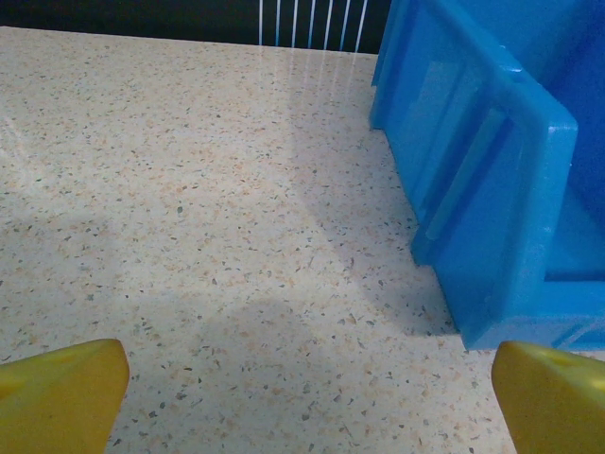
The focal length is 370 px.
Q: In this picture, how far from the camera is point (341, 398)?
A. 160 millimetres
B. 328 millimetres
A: A. 160 millimetres
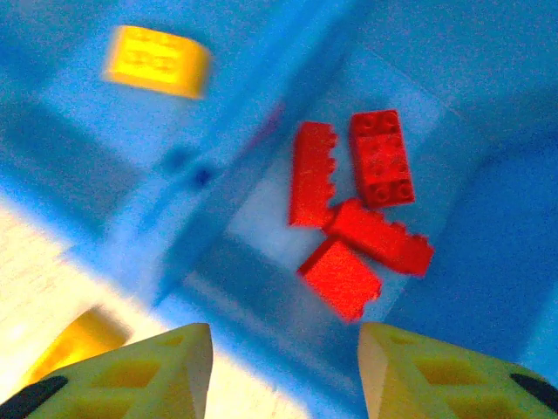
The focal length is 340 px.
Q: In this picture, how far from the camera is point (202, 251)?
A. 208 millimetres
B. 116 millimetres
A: A. 208 millimetres
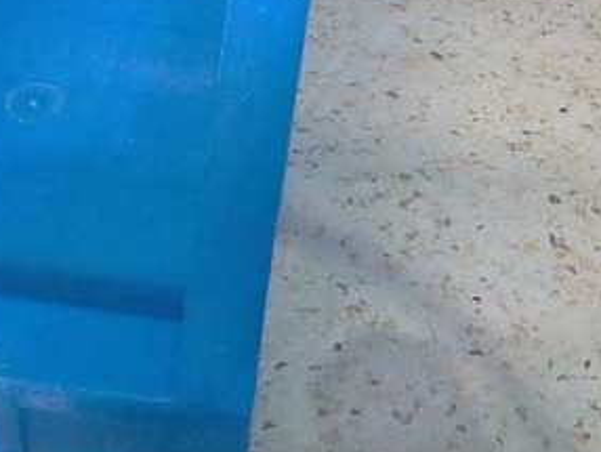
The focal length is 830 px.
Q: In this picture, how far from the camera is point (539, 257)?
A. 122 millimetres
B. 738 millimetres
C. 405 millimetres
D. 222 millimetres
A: D. 222 millimetres
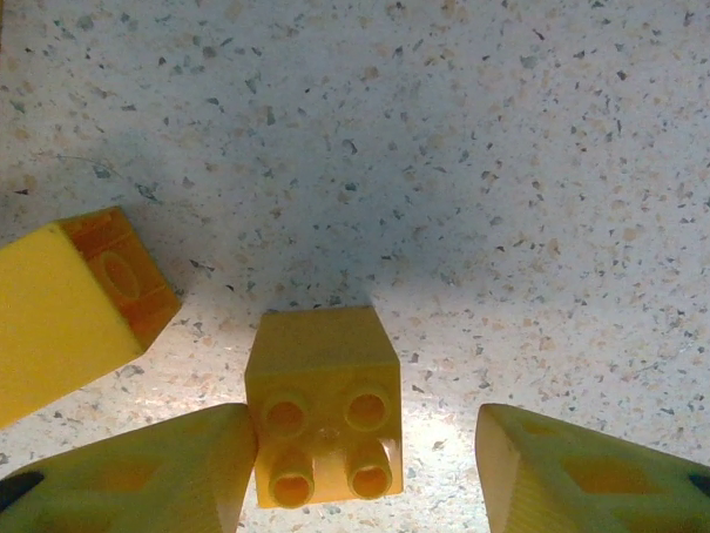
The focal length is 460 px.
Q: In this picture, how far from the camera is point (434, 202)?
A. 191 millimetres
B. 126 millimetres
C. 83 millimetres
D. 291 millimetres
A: B. 126 millimetres
